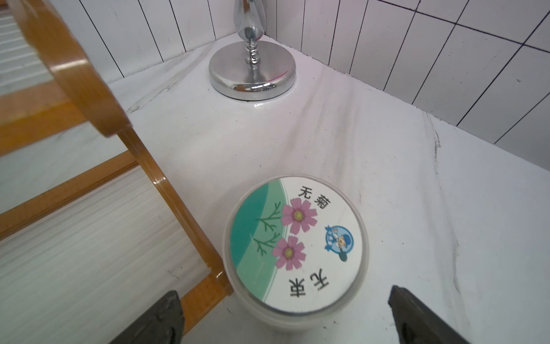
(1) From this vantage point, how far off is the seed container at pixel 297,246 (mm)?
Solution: Approximately 110 millimetres.
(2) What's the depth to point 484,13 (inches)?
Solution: Approximately 10.5 inches.
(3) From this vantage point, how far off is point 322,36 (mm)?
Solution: Roughly 418 millimetres.
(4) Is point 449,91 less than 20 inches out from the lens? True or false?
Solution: true
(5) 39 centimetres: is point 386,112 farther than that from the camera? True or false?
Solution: false
